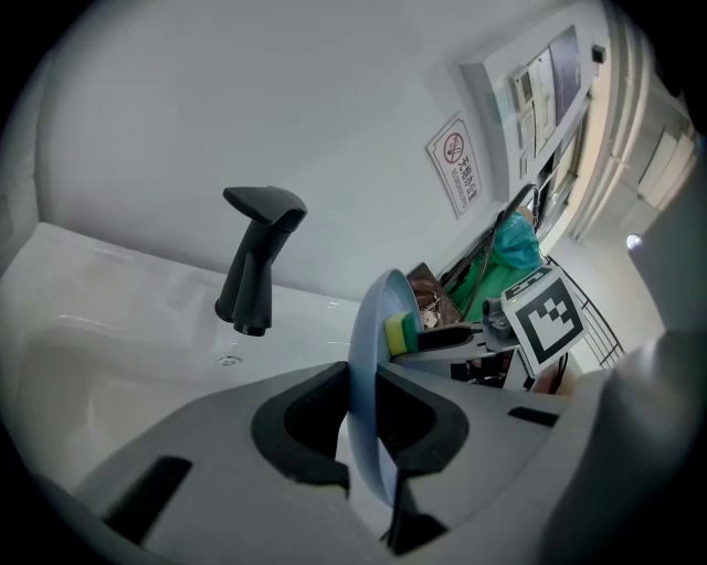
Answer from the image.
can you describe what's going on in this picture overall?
a gripper with black fingers is holding a light blue plate-like dish next to a white basin with a black faucet, and a yellow and green sponge is up against the dish. on the right there's a second gripper-like device with a black and white square marker, plus some teal and green plastic items. a no smoking sign is stuck on the white wall behind.
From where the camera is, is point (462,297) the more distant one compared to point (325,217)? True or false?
True
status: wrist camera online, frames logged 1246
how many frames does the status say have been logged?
the status says 1246 frames have been logged.
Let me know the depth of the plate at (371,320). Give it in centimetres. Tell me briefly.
Estimated at 10.2 centimetres.
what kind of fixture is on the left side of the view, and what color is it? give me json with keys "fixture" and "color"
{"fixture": "sink", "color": "white"}
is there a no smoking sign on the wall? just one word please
yes
